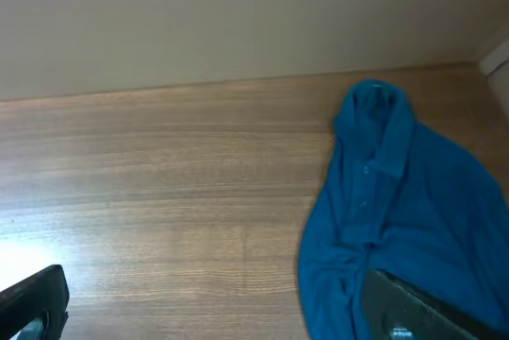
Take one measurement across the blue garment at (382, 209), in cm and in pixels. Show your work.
Physical span ≈ 29.1 cm
Endpoints: (313, 209), (507, 209)
Span in the image = 507 - 313 = 194 px
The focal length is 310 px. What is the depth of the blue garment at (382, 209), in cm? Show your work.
Depth = focal length · physical span / span in the image = 310 · 29.1 / 194 = 46.5 cm
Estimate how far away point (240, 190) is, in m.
0.500
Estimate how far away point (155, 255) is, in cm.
46.2
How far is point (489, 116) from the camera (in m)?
0.542
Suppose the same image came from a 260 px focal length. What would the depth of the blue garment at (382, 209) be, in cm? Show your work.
Depth = focal length · physical span / span in the image = 260 · 29.1 / 194 = 39.0 cm
